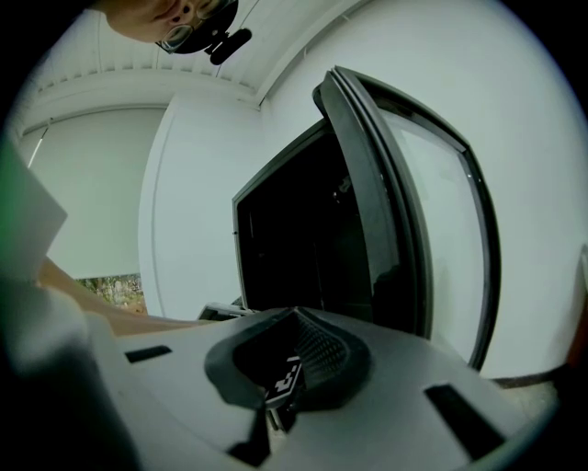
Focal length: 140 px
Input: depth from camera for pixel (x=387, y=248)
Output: about 3.4in
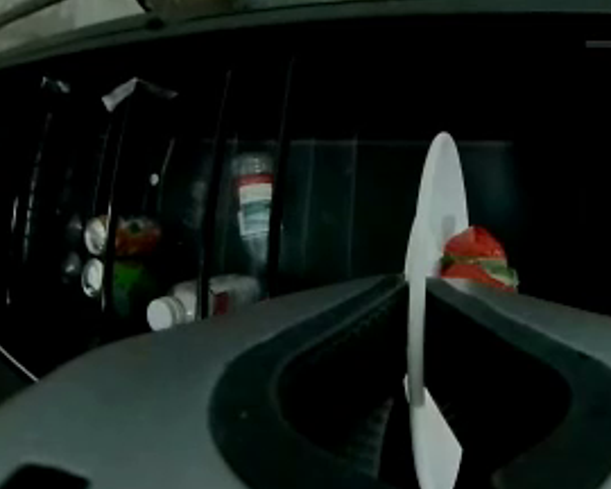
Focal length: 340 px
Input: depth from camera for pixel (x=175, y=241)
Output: about 25.2in
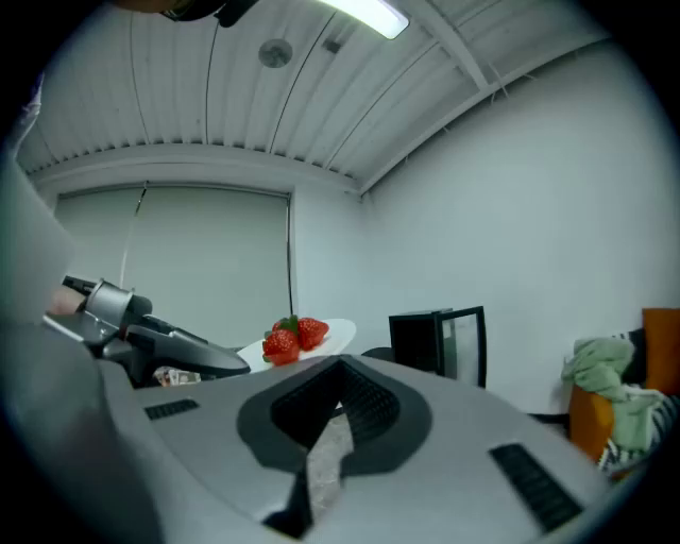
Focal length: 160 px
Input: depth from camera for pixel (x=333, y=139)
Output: about 58.7in
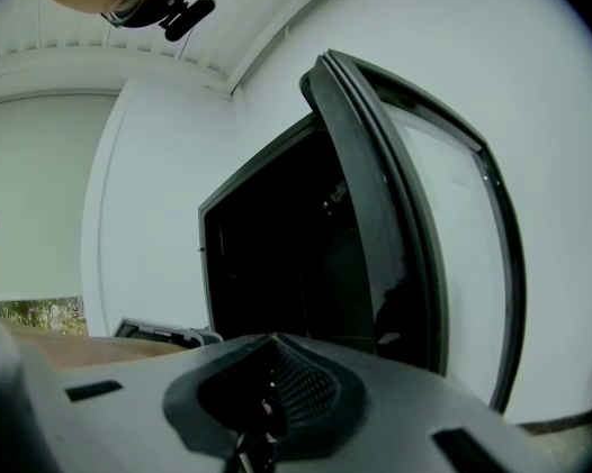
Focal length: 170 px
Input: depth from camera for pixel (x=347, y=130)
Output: about 4.5in
